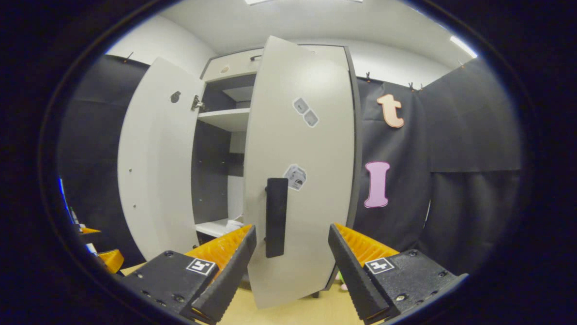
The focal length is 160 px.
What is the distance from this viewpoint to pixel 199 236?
46.6 centimetres

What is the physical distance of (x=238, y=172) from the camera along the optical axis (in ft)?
2.31

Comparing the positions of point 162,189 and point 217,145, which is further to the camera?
point 217,145

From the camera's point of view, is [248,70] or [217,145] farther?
[217,145]

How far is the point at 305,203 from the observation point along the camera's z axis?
310 mm

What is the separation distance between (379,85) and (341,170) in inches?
39.14

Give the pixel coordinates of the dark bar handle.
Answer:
(276, 216)

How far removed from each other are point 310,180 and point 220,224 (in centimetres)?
48.7

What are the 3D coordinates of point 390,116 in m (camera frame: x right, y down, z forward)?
(0.665, -0.342, 0.812)

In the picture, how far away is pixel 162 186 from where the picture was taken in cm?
32.8

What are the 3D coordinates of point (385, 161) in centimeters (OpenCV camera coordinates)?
(58.5, -1.4, 80.8)

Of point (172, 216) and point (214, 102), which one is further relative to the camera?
point (214, 102)

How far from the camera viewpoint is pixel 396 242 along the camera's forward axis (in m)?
0.74

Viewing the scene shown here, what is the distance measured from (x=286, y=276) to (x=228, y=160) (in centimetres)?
60.6

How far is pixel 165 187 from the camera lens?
34.1 cm

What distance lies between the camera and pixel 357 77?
0.89 meters

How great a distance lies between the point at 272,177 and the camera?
0.28m

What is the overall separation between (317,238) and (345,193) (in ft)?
0.45
